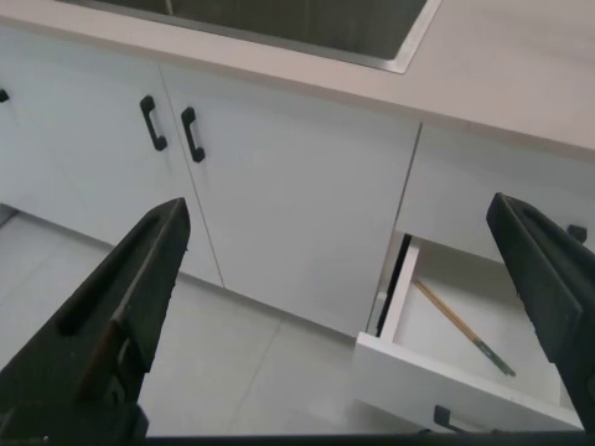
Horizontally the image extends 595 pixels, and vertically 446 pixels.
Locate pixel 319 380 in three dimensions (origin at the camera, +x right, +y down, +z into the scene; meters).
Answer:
(0.052, 0.401, 1.041)

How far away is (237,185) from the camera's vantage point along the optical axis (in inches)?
29.09

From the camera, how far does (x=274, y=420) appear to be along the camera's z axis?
990 mm

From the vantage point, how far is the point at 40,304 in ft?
3.836

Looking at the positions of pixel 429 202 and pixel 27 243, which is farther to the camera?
pixel 27 243

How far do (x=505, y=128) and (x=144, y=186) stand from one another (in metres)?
0.688

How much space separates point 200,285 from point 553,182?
0.955 m

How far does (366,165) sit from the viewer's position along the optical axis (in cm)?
59.1

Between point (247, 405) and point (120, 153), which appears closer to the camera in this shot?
point (120, 153)

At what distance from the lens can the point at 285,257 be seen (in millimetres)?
854

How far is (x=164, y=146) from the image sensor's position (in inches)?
28.67

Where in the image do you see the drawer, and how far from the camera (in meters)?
(413,371), 0.552 meters

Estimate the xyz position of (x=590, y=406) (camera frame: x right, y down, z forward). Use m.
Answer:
(0.061, 0.038, 0.083)

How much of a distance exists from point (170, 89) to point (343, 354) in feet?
2.550

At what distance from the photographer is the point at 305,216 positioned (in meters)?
0.727

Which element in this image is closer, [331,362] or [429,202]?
[429,202]

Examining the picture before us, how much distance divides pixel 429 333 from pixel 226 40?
0.590 meters

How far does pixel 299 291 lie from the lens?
3.067 ft
